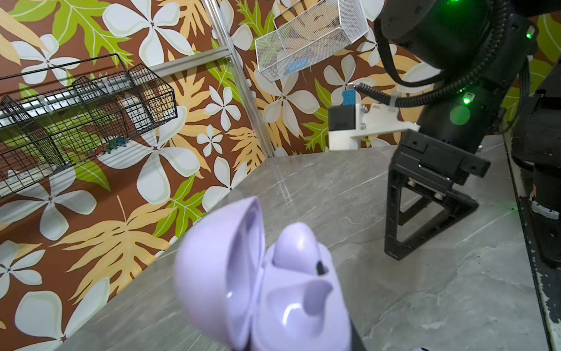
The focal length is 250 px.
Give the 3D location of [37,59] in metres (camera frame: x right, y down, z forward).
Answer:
(-0.481, -0.217, 0.521)

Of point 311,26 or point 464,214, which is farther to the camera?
point 311,26

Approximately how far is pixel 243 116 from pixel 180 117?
250 mm

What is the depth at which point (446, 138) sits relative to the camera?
20.3 cm

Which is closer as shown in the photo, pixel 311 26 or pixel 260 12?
pixel 311 26

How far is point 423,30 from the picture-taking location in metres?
0.17

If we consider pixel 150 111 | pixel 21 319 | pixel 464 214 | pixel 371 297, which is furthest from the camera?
pixel 150 111

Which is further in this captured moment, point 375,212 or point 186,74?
point 186,74

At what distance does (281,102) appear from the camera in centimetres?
88.1

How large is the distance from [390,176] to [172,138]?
67.1cm

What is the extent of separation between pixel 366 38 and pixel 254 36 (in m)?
0.37

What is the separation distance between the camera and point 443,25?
0.16 meters

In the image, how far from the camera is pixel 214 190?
83.7 centimetres

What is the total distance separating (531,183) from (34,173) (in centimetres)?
88.1

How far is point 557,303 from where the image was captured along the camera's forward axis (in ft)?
0.82

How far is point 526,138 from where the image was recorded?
0.955ft

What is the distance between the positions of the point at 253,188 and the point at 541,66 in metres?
0.73

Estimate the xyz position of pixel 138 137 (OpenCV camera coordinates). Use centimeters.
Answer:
(-36.1, -9.3, 66.6)

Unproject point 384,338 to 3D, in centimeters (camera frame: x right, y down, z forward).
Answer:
(12.1, 17.6, 29.3)

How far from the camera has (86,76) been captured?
57.6 cm

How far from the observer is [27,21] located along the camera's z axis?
0.51m

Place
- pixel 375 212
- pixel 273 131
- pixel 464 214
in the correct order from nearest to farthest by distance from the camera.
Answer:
pixel 464 214 < pixel 375 212 < pixel 273 131

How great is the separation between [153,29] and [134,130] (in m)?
0.28
